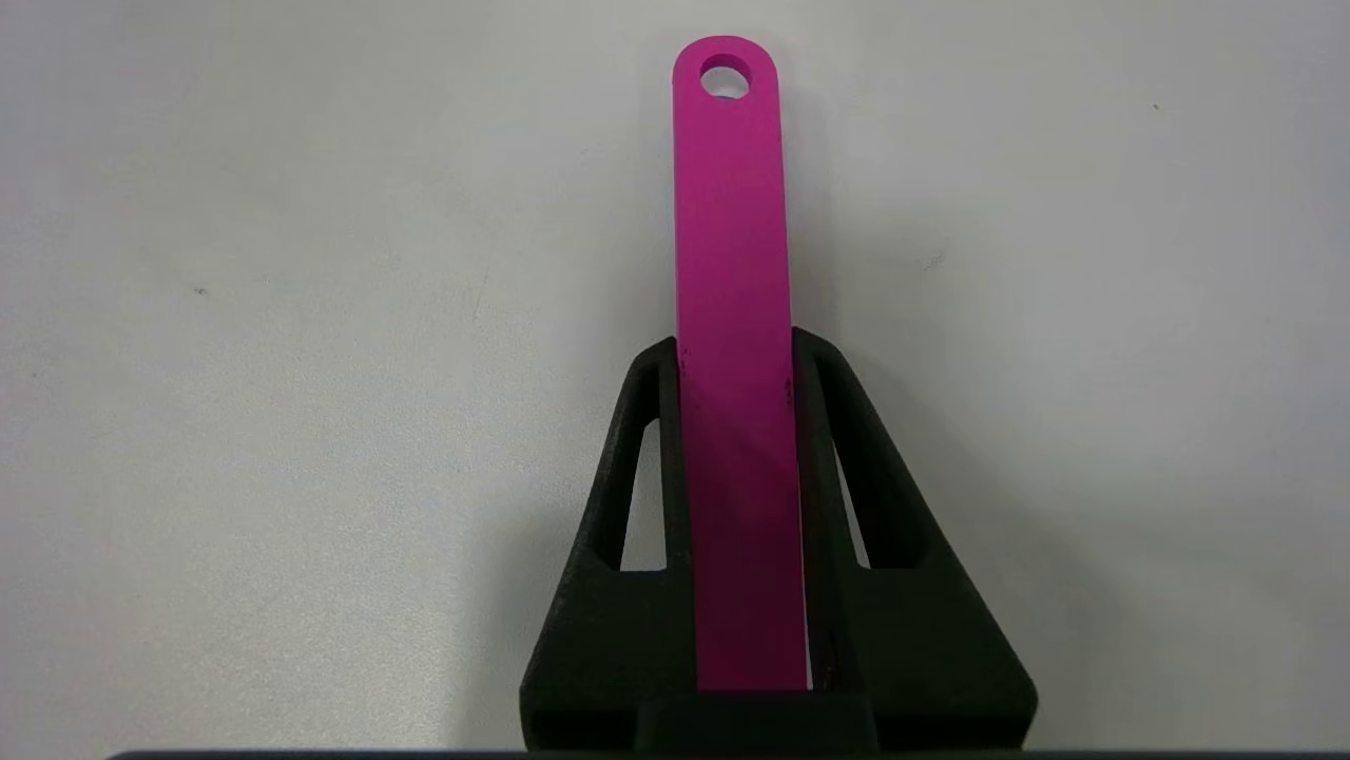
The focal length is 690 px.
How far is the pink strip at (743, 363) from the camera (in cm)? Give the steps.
Actual size ≈ 1.9 cm
Opposite edges: (680, 366), (792, 361)
Size in pixels = √((792 − 680)² + (366 − 361)²) = 112 px
Depth = focal length × actual size / size in pixels = 690 × 1.9 / 112 = 11.7 cm
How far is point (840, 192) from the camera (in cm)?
14.2
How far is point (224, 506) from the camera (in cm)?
12.1
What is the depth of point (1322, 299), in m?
0.146
